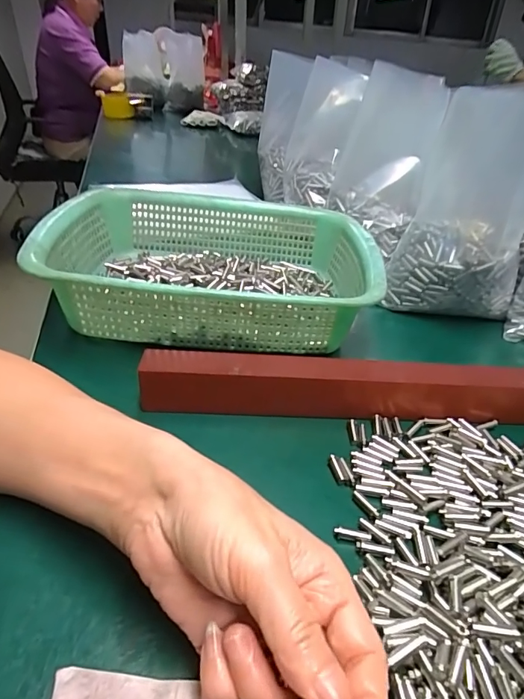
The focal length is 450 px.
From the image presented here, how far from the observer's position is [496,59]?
120.5 centimetres

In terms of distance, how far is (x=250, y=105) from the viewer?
4.487 ft

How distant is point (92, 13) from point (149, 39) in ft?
2.084

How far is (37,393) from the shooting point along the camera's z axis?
0.822 feet

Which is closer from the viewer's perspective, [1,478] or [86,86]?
[1,478]

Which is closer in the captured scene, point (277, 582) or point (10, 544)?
point (277, 582)

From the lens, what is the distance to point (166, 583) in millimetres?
180

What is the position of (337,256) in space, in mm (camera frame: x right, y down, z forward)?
(86, -104, 500)

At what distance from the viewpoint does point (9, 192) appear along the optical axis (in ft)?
7.027

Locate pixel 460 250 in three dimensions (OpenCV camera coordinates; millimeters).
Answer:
(201, -99, 438)

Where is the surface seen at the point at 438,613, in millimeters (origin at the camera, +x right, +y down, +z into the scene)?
(85, 127, 207)

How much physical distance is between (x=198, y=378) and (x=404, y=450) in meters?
0.152

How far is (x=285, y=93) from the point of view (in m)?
0.718

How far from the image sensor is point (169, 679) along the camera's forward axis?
187 mm

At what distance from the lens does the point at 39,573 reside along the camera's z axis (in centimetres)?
22.5

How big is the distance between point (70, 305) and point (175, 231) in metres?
0.192

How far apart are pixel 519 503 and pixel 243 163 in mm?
1310

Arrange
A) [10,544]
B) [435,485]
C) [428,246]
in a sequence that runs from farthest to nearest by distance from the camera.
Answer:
[428,246], [435,485], [10,544]

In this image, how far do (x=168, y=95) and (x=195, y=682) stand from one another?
63.61 inches

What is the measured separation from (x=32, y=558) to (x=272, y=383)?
0.170m

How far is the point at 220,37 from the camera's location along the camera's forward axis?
5.164ft

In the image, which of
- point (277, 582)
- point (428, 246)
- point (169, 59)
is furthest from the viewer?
point (169, 59)
